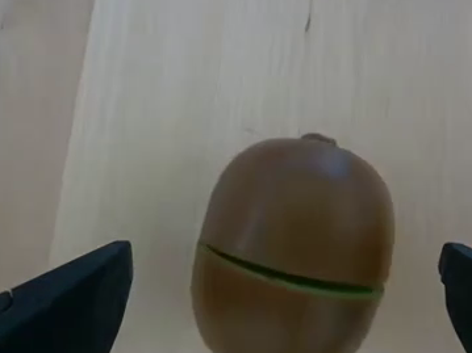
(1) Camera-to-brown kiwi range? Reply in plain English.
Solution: The depth is 9.4 cm.
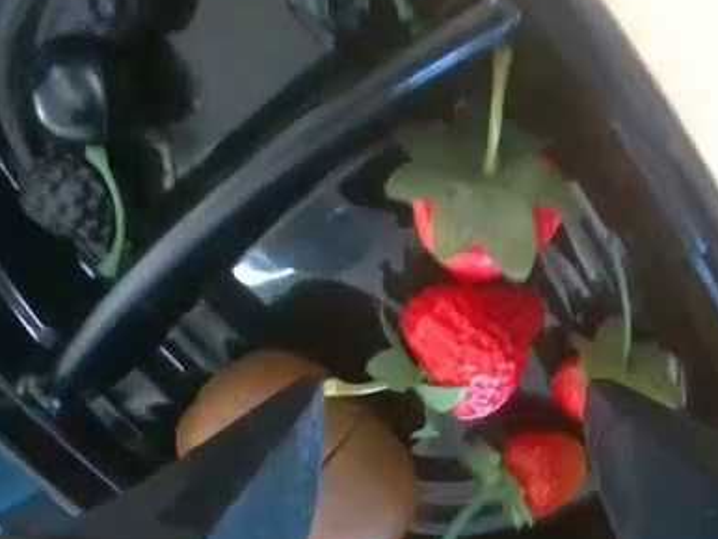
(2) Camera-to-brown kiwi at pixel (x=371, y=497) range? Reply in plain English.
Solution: The depth is 14.4 cm.
